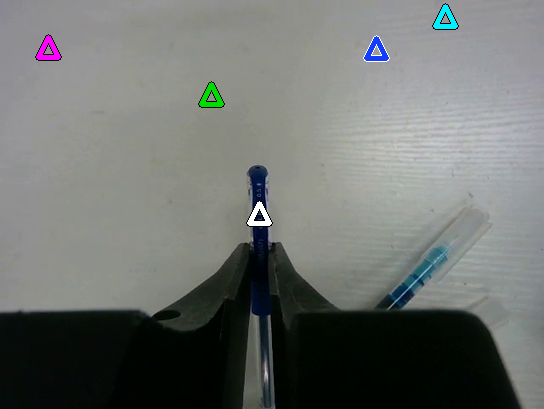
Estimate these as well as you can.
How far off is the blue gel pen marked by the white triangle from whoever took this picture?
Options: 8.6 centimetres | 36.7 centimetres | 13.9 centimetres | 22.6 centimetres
13.9 centimetres
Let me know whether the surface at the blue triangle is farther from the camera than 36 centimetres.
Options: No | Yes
No
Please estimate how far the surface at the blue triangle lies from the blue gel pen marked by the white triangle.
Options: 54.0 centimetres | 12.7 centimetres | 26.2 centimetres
12.7 centimetres
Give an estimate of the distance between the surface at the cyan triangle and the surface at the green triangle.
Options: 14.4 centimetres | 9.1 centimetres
14.4 centimetres
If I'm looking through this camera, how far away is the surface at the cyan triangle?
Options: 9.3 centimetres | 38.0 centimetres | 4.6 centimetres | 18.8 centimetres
18.8 centimetres
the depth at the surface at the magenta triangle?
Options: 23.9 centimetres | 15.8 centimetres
23.9 centimetres
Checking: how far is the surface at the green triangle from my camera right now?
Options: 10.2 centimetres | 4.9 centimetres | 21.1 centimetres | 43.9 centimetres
21.1 centimetres
